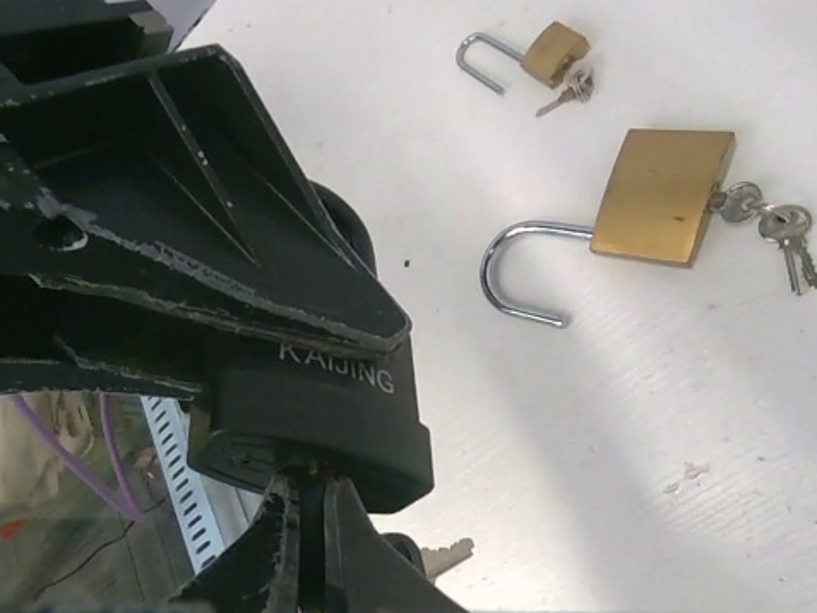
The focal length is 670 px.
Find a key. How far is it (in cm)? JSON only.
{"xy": [785, 225], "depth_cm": 30.9}
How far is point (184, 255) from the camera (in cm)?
13.2
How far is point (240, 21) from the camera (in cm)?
57.1
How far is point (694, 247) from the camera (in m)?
0.323
